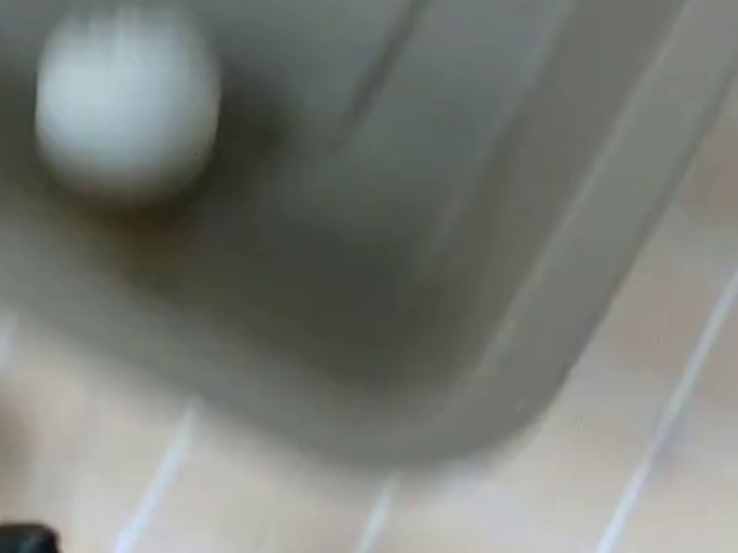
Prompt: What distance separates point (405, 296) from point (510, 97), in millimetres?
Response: approx 51 mm

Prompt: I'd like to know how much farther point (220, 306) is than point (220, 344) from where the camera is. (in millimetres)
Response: by 42 mm

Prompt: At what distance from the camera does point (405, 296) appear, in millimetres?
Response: About 349 mm.

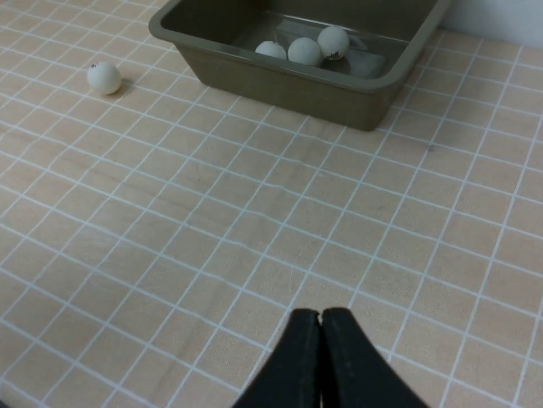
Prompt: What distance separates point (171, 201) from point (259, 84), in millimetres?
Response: approx 166 mm

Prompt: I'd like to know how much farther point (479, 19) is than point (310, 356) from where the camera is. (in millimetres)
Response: by 535 mm

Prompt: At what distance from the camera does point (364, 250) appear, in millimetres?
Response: About 473 mm.

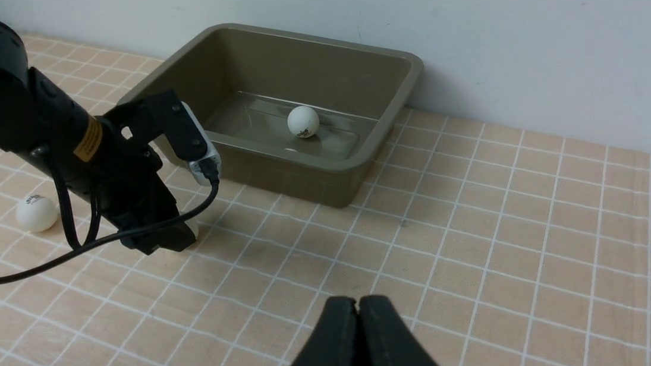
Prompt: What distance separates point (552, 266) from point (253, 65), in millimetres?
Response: approx 460 mm

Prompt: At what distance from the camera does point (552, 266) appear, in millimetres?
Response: About 517 mm.

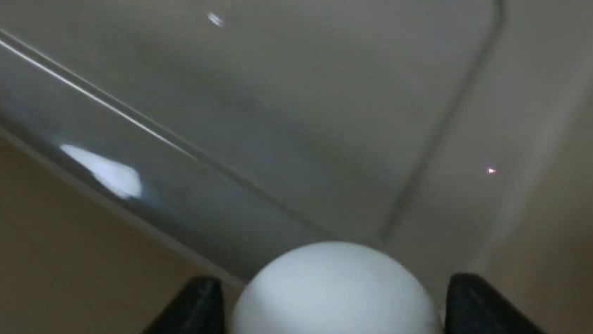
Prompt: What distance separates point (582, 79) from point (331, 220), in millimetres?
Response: approx 94 mm

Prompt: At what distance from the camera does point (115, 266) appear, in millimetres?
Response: About 205 mm.

